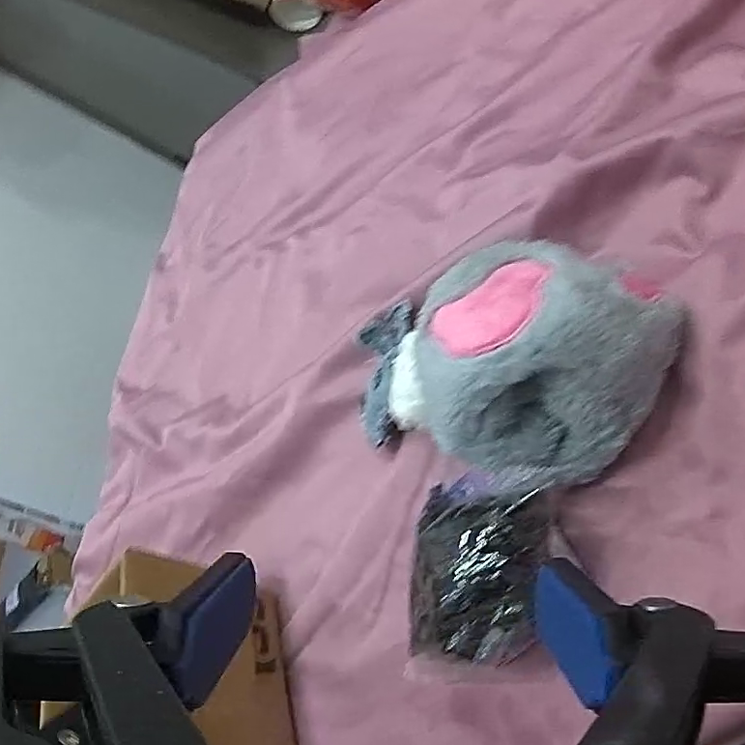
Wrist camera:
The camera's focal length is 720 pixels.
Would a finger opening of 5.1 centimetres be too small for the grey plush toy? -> Yes.
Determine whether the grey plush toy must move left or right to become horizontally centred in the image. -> left
